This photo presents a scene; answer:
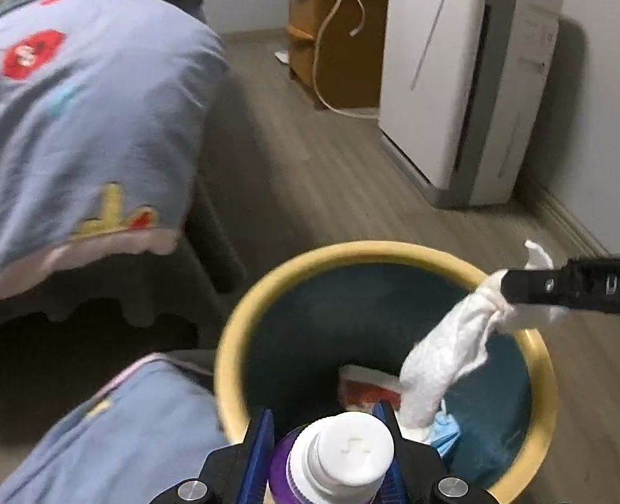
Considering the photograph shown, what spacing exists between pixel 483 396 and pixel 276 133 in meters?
1.033

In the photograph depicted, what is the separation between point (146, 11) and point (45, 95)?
142 mm

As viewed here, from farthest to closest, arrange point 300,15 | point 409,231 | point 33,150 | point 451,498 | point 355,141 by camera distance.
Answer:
point 300,15 → point 355,141 → point 409,231 → point 33,150 → point 451,498

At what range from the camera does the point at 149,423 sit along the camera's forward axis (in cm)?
25.3

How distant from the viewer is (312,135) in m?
1.170

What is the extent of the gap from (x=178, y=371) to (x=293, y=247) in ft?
1.581

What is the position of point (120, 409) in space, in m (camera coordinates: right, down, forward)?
(-0.151, 0.117, 0.260)

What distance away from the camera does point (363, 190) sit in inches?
36.63

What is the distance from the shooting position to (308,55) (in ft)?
4.141

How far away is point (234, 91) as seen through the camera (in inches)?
61.59

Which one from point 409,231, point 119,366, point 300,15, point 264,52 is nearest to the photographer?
point 119,366

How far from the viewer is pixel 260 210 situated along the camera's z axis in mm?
868

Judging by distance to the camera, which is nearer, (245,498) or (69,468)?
(245,498)

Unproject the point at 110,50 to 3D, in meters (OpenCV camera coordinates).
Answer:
(-0.176, -0.188, 0.283)

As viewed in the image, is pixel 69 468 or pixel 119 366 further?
pixel 119 366

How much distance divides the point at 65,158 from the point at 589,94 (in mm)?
914

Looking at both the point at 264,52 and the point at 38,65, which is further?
the point at 264,52

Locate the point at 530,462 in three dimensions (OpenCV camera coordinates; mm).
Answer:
(149, 135, 201)

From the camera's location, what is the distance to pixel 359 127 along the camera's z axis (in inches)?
48.24

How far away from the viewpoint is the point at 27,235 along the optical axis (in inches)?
11.04

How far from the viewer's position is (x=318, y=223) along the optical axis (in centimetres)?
82.9

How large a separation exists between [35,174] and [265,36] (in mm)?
2769

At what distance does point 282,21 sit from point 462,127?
93.24 inches
